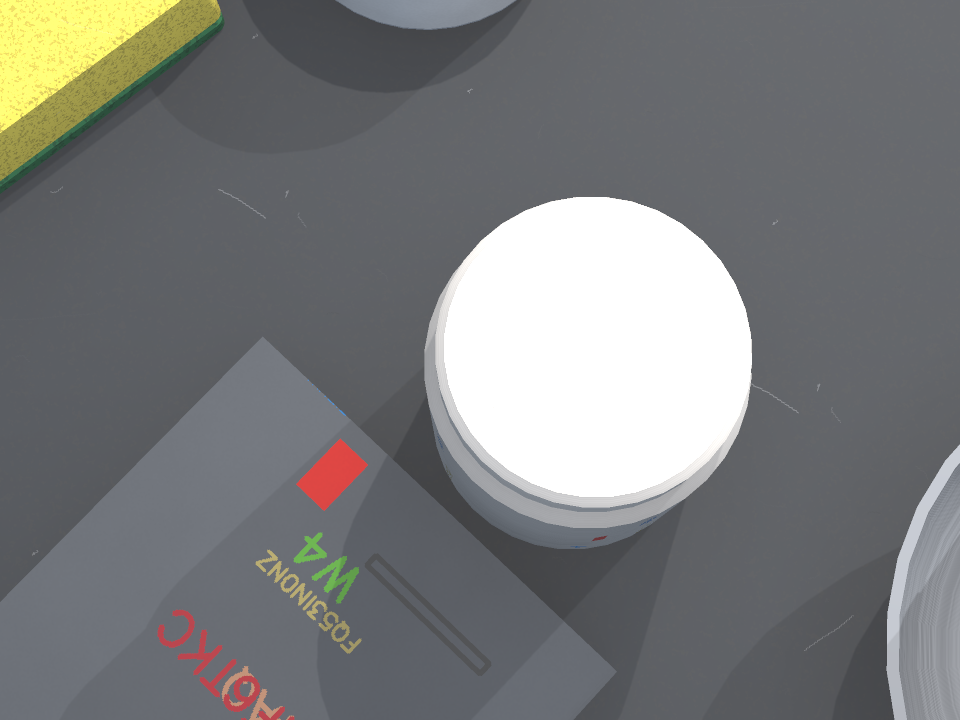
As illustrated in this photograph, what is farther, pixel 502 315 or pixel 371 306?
pixel 371 306

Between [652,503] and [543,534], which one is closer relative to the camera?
[652,503]

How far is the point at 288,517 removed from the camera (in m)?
0.407

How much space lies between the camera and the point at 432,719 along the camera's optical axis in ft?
1.303

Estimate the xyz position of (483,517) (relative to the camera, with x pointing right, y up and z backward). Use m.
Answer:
(0.001, -0.042, -0.417)

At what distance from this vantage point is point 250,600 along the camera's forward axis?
0.403 meters

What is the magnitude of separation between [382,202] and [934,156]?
0.158m

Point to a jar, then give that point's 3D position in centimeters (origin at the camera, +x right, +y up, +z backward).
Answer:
[586, 371], at (2.3, -0.2, -33.5)

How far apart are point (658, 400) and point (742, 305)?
29 mm

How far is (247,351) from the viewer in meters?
0.433

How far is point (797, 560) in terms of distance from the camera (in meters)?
0.422

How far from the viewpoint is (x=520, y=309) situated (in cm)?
33.8

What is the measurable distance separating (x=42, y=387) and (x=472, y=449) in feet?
0.507

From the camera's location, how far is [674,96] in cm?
44.7

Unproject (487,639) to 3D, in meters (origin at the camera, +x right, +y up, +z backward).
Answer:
(0.002, -0.072, -0.401)

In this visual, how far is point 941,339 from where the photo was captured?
43.4 cm

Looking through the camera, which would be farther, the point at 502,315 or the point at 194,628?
the point at 194,628

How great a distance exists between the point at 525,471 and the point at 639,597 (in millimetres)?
104
